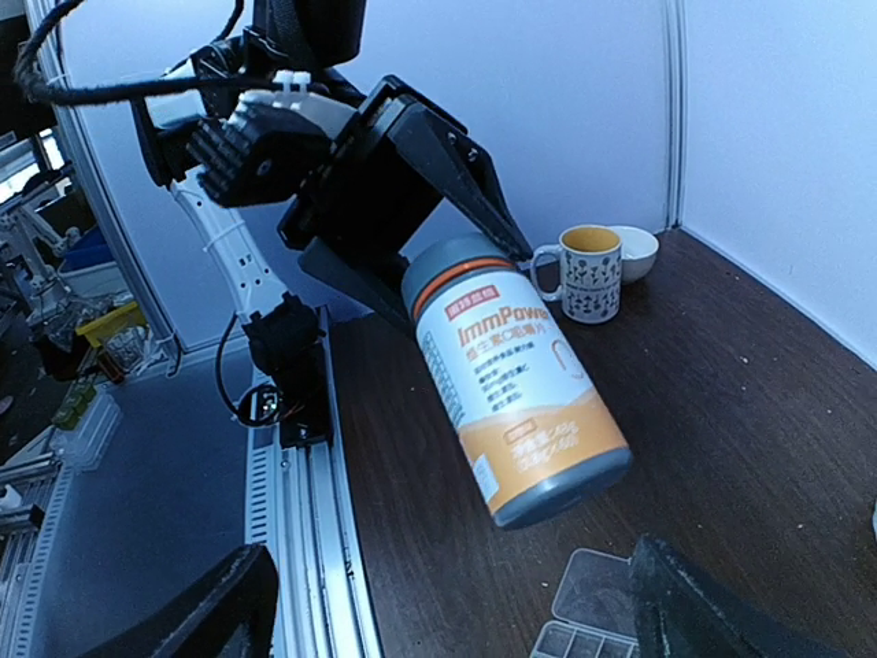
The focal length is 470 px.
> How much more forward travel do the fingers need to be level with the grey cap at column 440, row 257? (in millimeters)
about 112 mm
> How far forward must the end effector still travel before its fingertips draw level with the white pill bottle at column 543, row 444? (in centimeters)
about 5.1 cm
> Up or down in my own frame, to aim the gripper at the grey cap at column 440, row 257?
up
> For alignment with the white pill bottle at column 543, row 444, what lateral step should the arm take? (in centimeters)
2.9 cm to the right
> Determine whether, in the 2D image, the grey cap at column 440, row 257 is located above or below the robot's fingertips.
above
